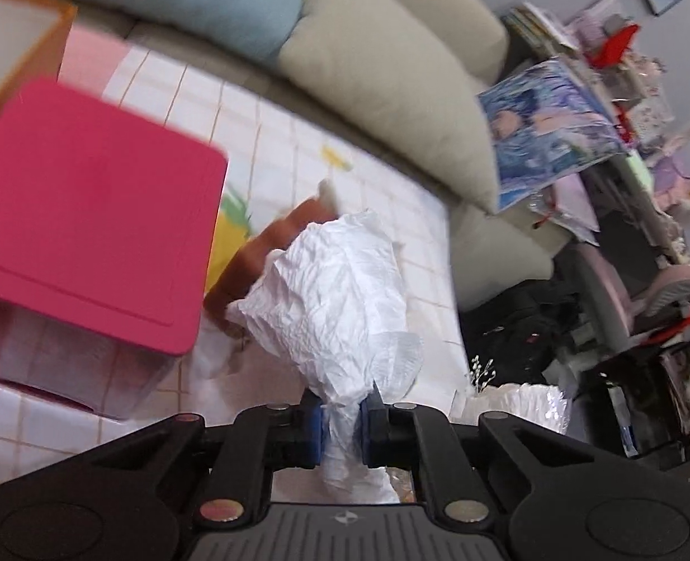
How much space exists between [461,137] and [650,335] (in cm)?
119.2

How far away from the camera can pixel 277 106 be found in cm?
47.1

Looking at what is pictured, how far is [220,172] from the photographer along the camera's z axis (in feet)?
0.64

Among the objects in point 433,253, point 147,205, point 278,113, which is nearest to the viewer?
point 147,205

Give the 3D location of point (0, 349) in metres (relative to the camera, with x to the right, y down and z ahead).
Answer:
(-0.153, 0.030, 0.136)

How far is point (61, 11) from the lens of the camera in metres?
0.18

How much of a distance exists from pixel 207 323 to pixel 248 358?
0.04 meters

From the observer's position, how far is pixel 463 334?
92.3 cm

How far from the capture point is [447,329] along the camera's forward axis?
0.47m

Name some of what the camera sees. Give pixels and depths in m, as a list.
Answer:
- white crumpled bag [333,297]: 0.139 m
- pink box [70,230]: 0.130 m
- cushions [244,0]: 0.413 m

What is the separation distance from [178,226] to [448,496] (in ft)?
0.48

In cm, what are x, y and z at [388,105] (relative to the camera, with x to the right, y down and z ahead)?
(5.8, -23.3, 52.1)

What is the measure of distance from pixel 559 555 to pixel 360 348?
0.09 meters

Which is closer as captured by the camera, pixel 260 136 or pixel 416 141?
pixel 260 136

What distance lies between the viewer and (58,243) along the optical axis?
12.5 centimetres

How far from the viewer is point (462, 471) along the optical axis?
7.1 centimetres

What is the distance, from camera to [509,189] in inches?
30.76

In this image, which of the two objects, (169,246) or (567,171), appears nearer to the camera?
(169,246)
